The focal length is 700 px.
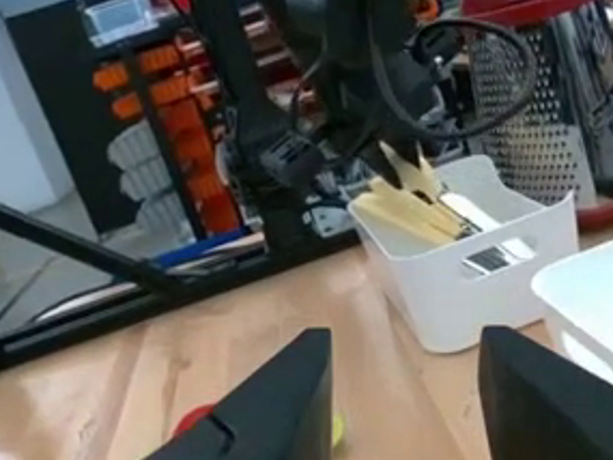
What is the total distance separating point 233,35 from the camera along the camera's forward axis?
704 mm

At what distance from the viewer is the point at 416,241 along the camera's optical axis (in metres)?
0.584

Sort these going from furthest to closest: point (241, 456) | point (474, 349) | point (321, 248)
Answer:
point (321, 248) → point (474, 349) → point (241, 456)

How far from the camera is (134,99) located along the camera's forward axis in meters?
2.769

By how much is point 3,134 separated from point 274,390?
5571 mm

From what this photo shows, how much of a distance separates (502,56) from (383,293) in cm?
23.5

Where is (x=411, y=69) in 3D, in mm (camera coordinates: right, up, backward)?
(73, 111, -482)

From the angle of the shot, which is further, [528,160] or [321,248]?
[321,248]

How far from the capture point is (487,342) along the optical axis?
0.100m

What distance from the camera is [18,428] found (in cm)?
62.7

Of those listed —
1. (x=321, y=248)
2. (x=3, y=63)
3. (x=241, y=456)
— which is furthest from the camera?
(x=3, y=63)

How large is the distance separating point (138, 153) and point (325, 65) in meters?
2.539

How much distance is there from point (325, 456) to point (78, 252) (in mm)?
716

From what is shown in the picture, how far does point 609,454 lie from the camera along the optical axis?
0.064 m

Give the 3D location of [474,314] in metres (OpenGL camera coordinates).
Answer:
(0.116, -0.059, -0.477)

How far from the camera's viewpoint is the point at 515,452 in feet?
0.288

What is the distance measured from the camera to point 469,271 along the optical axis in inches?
18.36

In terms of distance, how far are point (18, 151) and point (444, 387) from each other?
17.260ft

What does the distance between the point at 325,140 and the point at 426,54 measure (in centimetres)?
10.3

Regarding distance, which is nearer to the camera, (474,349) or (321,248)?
(474,349)

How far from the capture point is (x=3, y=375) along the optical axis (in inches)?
30.27

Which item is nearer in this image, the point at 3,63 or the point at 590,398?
the point at 590,398

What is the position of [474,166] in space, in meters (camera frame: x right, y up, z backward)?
(0.155, 0.058, -0.638)
